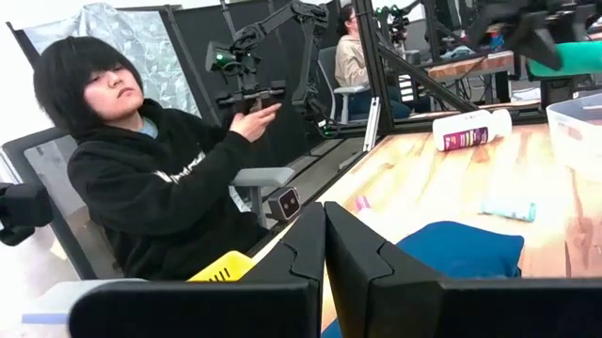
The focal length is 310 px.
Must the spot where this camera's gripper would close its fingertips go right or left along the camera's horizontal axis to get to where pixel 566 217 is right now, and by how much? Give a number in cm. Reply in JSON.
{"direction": "right", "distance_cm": 30.6}

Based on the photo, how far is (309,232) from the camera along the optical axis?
0.08m

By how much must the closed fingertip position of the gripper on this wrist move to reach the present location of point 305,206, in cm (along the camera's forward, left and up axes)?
(48.0, -0.1, -5.5)

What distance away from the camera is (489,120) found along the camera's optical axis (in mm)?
579

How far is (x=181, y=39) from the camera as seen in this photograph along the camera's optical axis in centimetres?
246.3

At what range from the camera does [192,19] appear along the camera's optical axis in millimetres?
2549

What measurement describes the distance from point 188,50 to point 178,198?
220.3 cm

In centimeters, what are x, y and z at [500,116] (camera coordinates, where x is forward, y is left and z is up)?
(57.8, -38.5, 9.7)

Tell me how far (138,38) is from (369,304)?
8.405 ft

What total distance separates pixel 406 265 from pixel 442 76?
1.77m

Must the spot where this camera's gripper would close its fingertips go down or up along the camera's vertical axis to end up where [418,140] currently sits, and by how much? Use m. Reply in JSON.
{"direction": "up", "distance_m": 0.085}

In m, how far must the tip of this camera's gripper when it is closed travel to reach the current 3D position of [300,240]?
0.04

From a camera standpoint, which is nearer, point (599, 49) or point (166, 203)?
point (599, 49)

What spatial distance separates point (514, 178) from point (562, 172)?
61 millimetres

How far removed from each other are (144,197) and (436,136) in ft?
2.09

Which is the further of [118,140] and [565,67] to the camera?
[118,140]

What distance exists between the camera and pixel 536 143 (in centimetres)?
54.7

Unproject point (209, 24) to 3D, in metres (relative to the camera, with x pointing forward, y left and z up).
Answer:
(2.675, 0.792, 1.261)

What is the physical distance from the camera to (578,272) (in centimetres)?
28.7

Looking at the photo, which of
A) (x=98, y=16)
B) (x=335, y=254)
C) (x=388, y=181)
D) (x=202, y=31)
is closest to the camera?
(x=335, y=254)

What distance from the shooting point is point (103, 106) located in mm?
691

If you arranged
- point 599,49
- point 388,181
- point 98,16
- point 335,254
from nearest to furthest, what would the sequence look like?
point 335,254 < point 599,49 < point 388,181 < point 98,16

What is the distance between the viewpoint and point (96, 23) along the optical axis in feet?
6.34

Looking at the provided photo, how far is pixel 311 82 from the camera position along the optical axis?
926mm

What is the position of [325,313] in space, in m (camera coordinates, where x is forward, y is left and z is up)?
(0.349, -0.031, -0.167)

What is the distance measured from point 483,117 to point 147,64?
2.27 m
